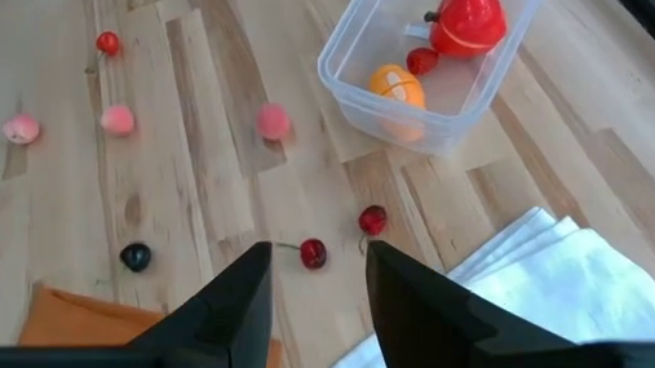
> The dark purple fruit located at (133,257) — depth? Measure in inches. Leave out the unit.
14.0
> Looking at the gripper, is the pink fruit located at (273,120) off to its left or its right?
left
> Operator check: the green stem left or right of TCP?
right
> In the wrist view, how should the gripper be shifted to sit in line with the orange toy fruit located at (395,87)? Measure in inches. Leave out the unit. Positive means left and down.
[-3.1, -0.5]
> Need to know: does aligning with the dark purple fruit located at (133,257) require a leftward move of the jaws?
Yep
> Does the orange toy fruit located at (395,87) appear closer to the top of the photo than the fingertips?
Yep
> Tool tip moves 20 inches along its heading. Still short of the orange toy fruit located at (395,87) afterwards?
Nope
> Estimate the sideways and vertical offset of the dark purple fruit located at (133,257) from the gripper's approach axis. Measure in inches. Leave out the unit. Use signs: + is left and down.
[5.5, 4.9]
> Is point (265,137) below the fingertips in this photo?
Nope
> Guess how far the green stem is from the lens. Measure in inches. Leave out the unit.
13.7
